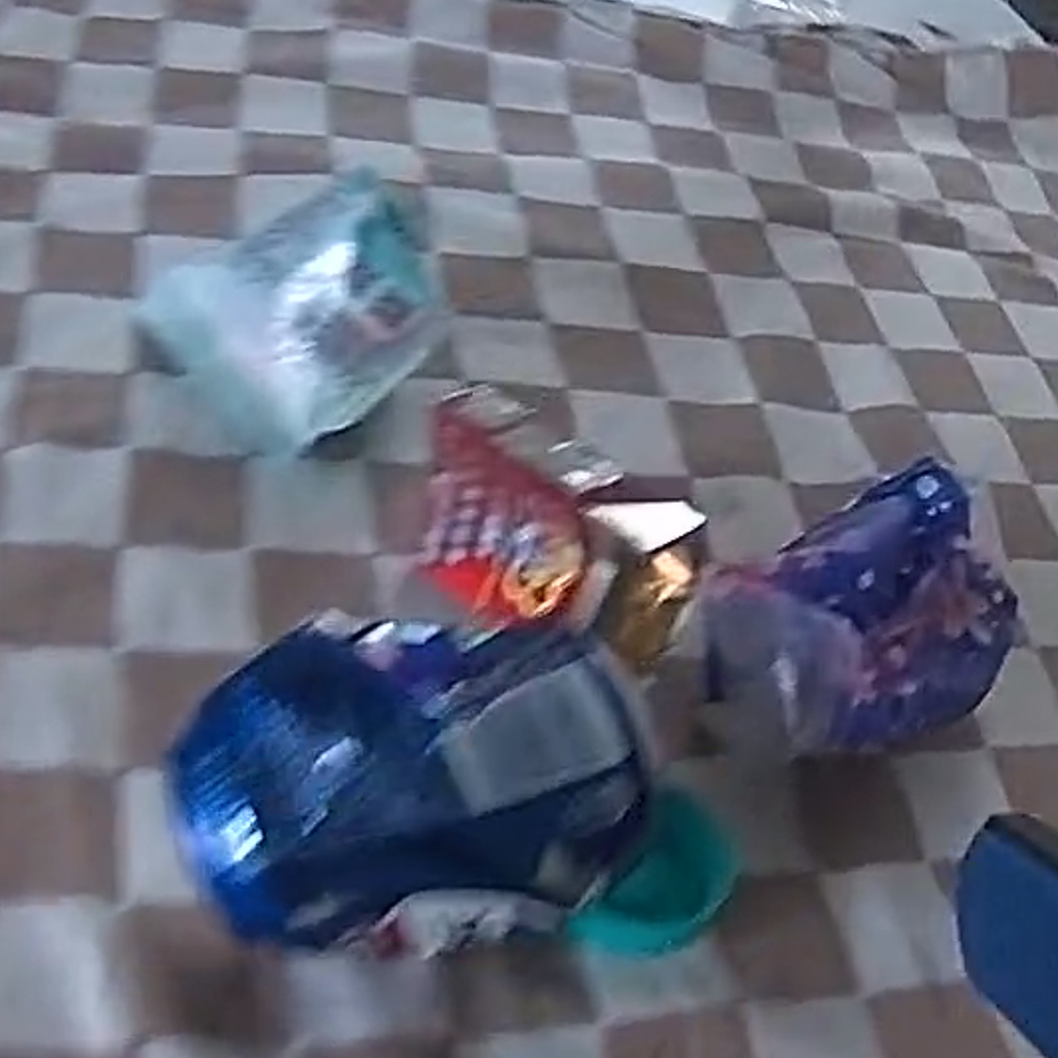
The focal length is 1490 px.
1. With fake shallow focus locked on the nearest part of the scene, which of the crumpled blue packet located at (405, 785) or the pale teal packet located at (306, 308) would look crisper?
the crumpled blue packet
2. After applying np.flipud to the image, which would appear higher, the purple wrapper or the pale teal packet located at (306, 308)?
the purple wrapper
3. If a level laser beam moves upward across the image from its bottom, which of the purple wrapper or the pale teal packet located at (306, 308) does it cross first?
the purple wrapper
4. To push the crumpled blue packet located at (405, 785) away from the purple wrapper, should I put my hand on the right or left side of the crumpled blue packet located at (405, 785), as seen from the camera?
right
5. Which is horizontally closer to the left edge of the image, the crumpled blue packet located at (405, 785) or the purple wrapper?
the crumpled blue packet
